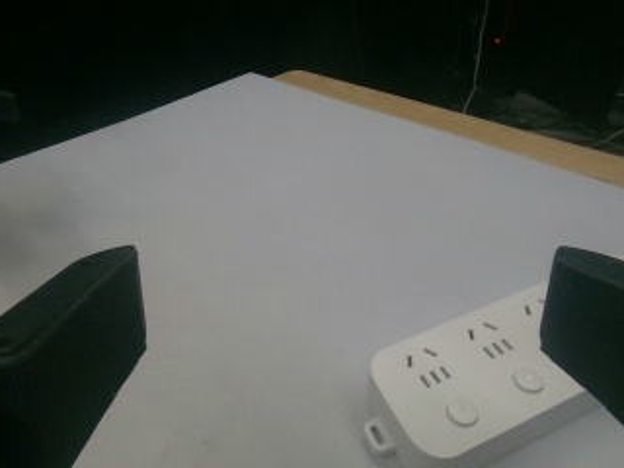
[request] How much farther away does the spot at pixel [429, 258] sit than the spot at pixel [467, 416], in m?
[reply] 0.139
[request] How far from the spot at pixel [467, 416] is the spot at pixel [521, 379], in m?
[reply] 0.039
[request] Looking at this photo, what's the depth of the spot at pixel [186, 340], in m?
[reply] 0.294
